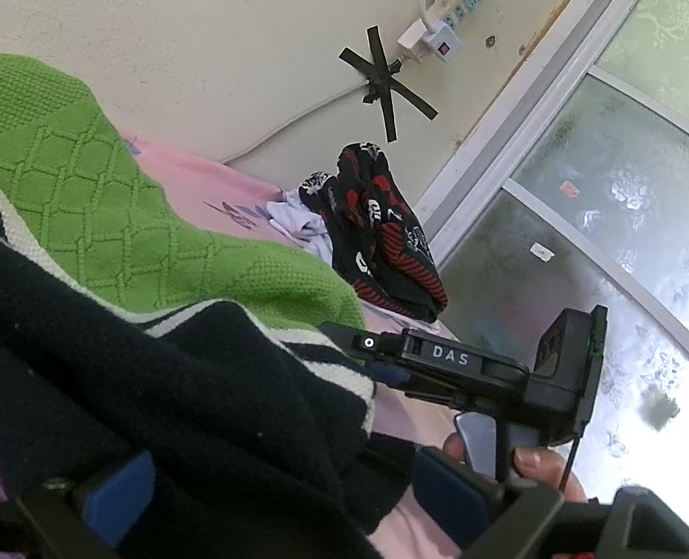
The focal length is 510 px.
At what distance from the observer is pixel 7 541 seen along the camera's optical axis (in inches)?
2.72

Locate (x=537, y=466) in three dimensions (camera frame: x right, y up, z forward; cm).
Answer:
(12.4, -11.3, 28.7)

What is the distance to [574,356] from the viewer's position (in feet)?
0.96

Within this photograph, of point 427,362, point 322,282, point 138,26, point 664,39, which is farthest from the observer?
point 664,39

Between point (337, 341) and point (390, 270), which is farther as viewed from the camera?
point (390, 270)

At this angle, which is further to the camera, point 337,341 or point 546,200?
point 546,200

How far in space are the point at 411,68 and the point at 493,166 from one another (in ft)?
0.76

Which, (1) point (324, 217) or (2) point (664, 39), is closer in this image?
(1) point (324, 217)

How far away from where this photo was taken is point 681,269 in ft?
2.01

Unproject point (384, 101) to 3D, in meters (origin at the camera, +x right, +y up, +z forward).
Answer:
(0.062, 0.259, 0.705)

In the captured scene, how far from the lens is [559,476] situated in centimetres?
28.1

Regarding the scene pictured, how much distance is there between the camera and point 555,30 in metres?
0.78

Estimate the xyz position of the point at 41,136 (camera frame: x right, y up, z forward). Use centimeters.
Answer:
(-16.2, 8.4, 23.4)

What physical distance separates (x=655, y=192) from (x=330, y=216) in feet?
1.65

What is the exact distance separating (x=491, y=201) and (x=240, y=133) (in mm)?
430

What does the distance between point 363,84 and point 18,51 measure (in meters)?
0.45

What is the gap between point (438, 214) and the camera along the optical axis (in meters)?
0.85

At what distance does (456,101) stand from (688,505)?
0.71 metres

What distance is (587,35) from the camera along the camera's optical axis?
0.76 metres

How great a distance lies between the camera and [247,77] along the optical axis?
574 mm

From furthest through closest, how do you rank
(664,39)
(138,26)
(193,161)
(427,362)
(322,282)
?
(664,39)
(193,161)
(138,26)
(322,282)
(427,362)

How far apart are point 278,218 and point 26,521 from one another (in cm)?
56.1

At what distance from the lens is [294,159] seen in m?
0.69
